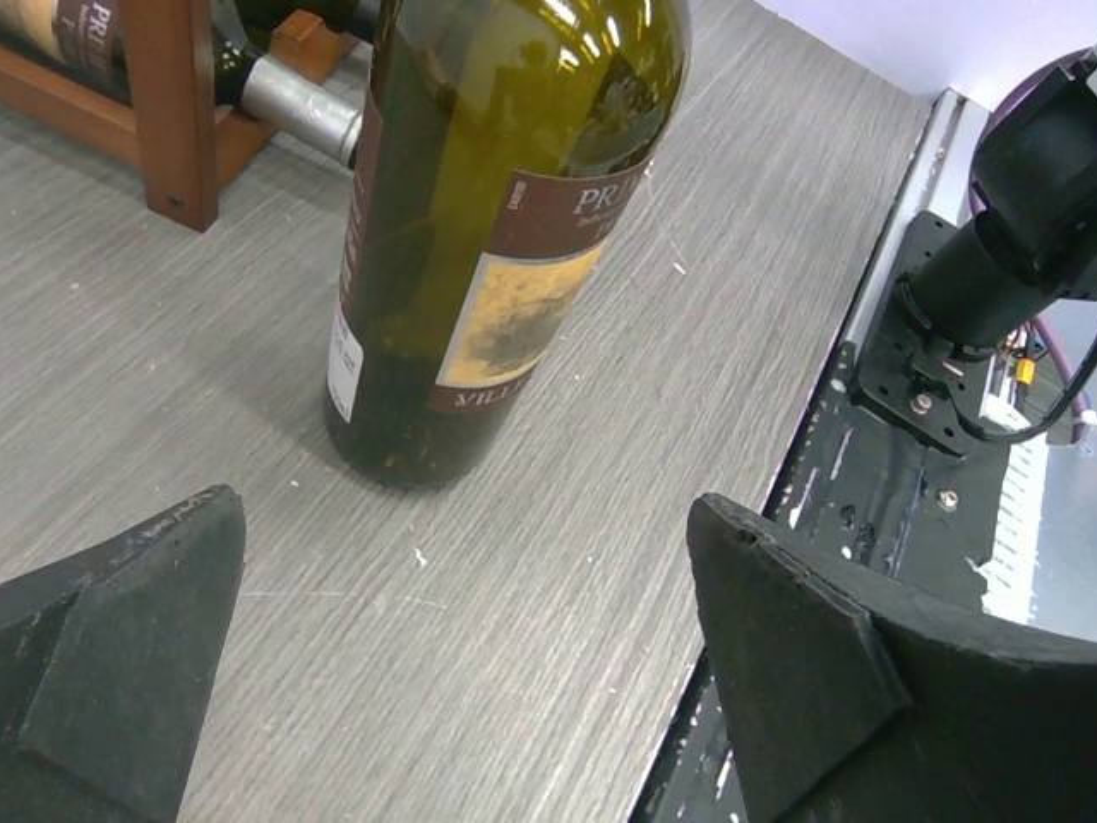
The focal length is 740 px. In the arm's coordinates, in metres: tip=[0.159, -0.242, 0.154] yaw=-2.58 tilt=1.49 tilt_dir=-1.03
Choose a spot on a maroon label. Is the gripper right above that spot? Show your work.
Maroon label: pixel (95, 42)
Going straight down, the gripper lands at: (374, 688)
Offset right in the image ≈ -0.149 m
Offset up in the image ≈ 0.247 m
Image right, in the arm's axes = (cos(yaw), sin(yaw)) = (cos(-2.58), sin(-2.58)) = (-0.846, -0.533)
Image up, in the arm's axes = (-sin(yaw), cos(yaw)) = (0.533, -0.846)
Move = offset right × image right + offset up × image up = -0.149 × (-0.846, -0.533) + 0.247 × (0.533, -0.846) = (0.258, -0.130) m
Goal = tip + move = (0.159, -0.242) + (0.258, -0.130) = (0.417, -0.372) m
Length of the move = √(0.258² + (-0.130)²) = 0.289 m
Lined up (within 0.02 m)? 0.289 ≥ 0.02, so no
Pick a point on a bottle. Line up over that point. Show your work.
Bottle: pixel (523, 90)
Going straight down, the gripper lands at: (374, 688)
Offset right in the image ≈ 0.002 m
Offset up in the image ≈ 0.073 m
Image right, in the arm's axes = (cos(yaw), sin(yaw)) = (cos(-2.58), sin(-2.58)) = (-0.846, -0.533)
Image up, in the arm's axes = (-sin(yaw), cos(yaw)) = (0.533, -0.846)
Move = offset right × image right + offset up × image up = 0.002 × (-0.846, -0.533) + 0.073 × (0.533, -0.846) = (0.037, -0.063) m
Goal = tip + move = (0.159, -0.242) + (0.037, -0.063) = (0.196, -0.305) m
Length of the move = √(0.037² + (-0.063)²) = 0.073 m
Lined up already (within 0.02 m)? 0.073 ≥ 0.02, so no
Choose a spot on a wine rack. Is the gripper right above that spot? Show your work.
Wine rack: pixel (191, 144)
Going straight down, the gripper lands at: (374, 688)
Offset right in the image ≈ -0.099 m
Offset up in the image ≈ 0.198 m
Image right, in the arm's axes = (cos(yaw), sin(yaw)) = (cos(-2.58), sin(-2.58)) = (-0.846, -0.533)
Image up, in the arm's axes = (-sin(yaw), cos(yaw)) = (0.533, -0.846)
Move = offset right × image right + offset up × image up = -0.099 × (-0.846, -0.533) + 0.198 × (0.533, -0.846) = (0.189, -0.115) m
Goal = tip + move = (0.159, -0.242) + (0.189, -0.115) = (0.348, -0.357) m
Length of the move = √(0.189² + (-0.115)²) = 0.221 m
Lined up (within 0.02 m)? 0.221 ≥ 0.02, so no
